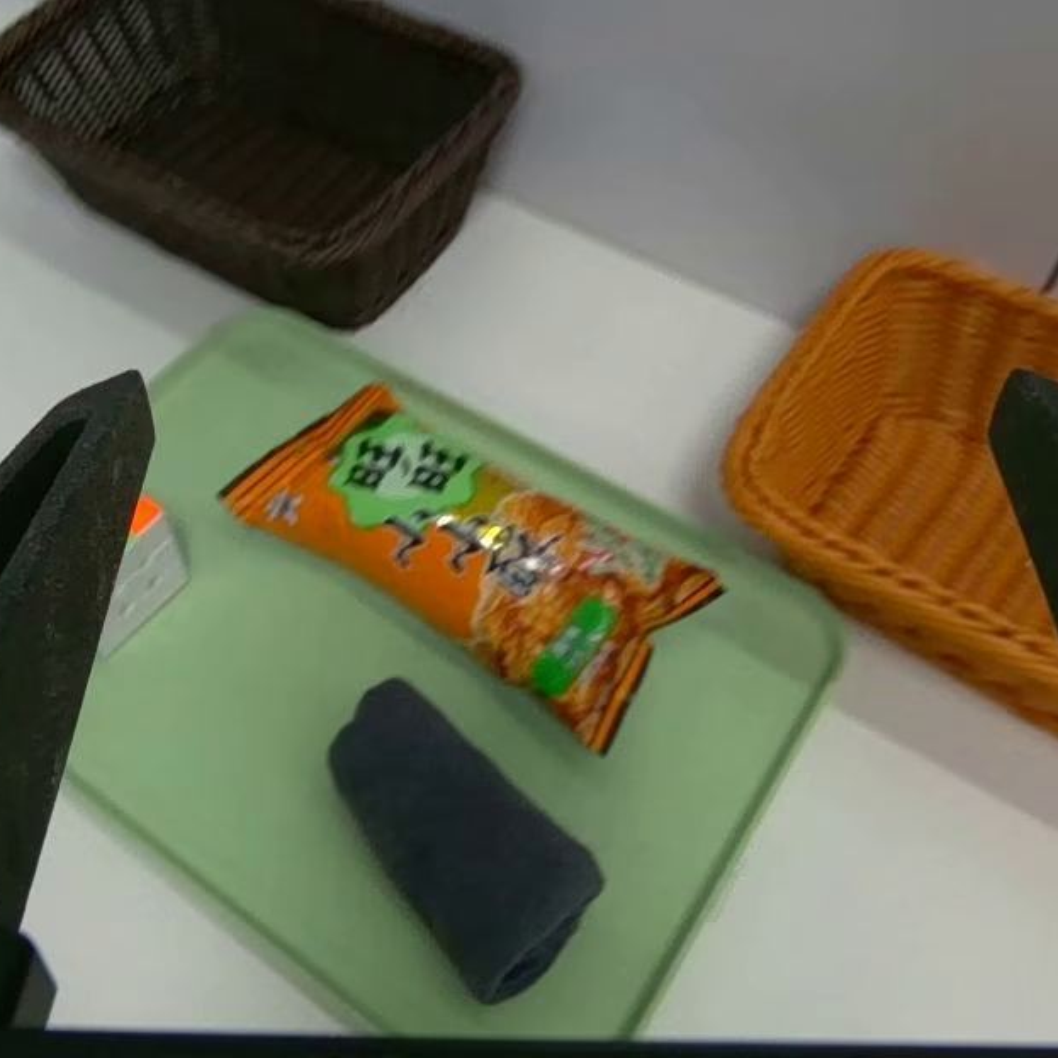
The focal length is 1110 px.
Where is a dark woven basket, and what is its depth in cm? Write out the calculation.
Position in the image: (264, 118)
Edges: (26, 16), (464, 210)
Apparent size = √((464 − 26)² + (210 − 16)²) = 479 px
Physical size ≈ 29.3 cm
Distance from the camera = focal length × physical size ÷ apparent size = 1110 × 29.3 ÷ 479 = 67.9 cm
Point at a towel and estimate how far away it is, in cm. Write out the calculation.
Position in the image: (498, 877)
Edges: (401, 890), (504, 779)
Apparent size = √((504 − 401)² + (890 − 779)²) = 151 px
Physical size ≈ 5.7 cm
Distance from the camera = focal length × physical size ÷ apparent size = 1110 × 5.7 ÷ 151 = 41.9 cm
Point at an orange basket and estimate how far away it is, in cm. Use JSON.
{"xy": [860, 478], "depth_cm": 55.8}
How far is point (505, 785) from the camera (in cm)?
42.9
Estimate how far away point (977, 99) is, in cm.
48.6
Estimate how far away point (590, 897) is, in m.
0.40
